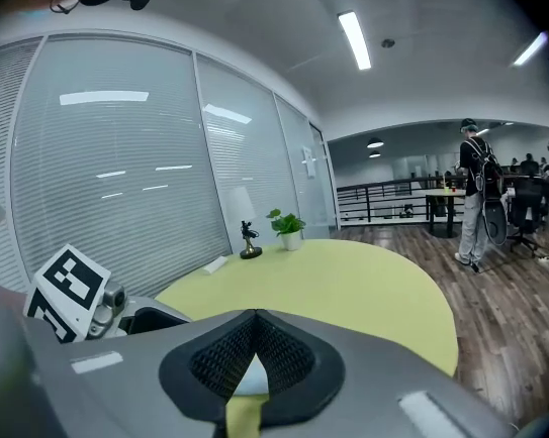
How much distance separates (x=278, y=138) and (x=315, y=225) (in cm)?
135.3

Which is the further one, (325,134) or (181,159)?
(325,134)

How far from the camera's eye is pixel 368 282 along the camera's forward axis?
393 millimetres

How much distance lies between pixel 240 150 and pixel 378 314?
4.132 ft

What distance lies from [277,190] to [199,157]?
83.9 cm

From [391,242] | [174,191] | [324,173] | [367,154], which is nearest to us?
[174,191]

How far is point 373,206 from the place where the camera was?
3690mm

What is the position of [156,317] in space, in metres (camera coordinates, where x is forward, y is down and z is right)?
(0.146, 0.133, -0.158)

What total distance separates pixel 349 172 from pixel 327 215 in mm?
2125

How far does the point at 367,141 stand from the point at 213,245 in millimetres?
4634

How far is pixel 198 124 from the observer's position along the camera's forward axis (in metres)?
0.86

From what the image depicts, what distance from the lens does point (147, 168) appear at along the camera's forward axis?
0.61 metres

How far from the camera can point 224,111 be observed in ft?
3.44

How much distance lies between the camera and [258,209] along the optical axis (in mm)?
1268

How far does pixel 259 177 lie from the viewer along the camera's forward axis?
131.9cm

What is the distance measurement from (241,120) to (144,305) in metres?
1.43

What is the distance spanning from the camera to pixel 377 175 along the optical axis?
377.7cm

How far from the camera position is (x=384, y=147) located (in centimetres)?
352.3

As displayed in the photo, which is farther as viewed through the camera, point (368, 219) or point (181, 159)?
point (368, 219)

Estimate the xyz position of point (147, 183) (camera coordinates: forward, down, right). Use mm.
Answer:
(606, -192, -625)

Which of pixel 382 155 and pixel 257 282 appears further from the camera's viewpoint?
pixel 382 155

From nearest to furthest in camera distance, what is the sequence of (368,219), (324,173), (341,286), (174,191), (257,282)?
(341,286) → (257,282) → (174,191) → (324,173) → (368,219)

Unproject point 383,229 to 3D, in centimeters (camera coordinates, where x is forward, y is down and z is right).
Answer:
(289.9, 18.8, 229.3)
